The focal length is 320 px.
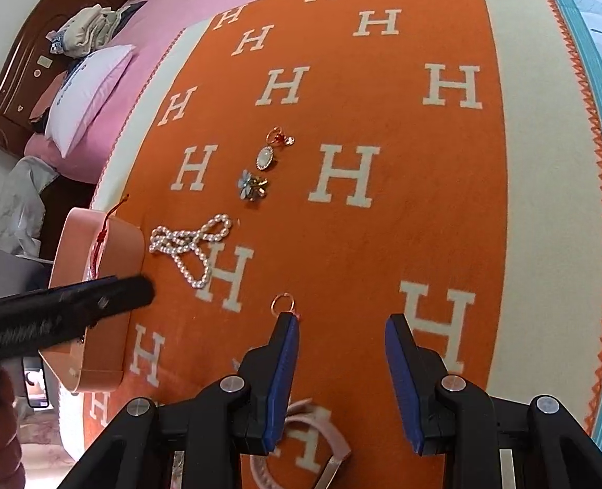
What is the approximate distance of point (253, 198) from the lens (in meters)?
0.24

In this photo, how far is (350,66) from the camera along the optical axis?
0.808 ft

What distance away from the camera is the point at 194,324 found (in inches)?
9.32

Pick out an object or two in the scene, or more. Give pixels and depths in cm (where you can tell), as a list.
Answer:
- pearl necklace (192,248)
- orange blanket (379,227): 19.5 cm
- small ring (283,303)
- pink box (108,348): 25.0 cm

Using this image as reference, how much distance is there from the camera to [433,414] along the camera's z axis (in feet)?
0.22

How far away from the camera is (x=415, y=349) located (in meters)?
0.09

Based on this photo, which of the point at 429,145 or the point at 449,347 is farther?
the point at 429,145

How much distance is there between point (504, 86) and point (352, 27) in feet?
0.53

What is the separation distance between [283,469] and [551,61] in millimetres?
373

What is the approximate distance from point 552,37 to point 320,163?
24.6 centimetres

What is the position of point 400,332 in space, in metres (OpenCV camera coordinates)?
(0.033, 0.030, 0.102)

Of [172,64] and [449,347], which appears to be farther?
[172,64]

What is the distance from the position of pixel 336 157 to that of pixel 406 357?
166 millimetres

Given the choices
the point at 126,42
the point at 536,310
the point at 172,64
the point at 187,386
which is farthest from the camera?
the point at 126,42

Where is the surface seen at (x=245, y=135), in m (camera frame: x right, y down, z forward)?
(-0.051, -0.096, 0.271)

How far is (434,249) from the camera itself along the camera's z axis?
0.580ft

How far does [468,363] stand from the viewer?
0.493 ft

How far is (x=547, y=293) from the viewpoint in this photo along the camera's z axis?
0.14m
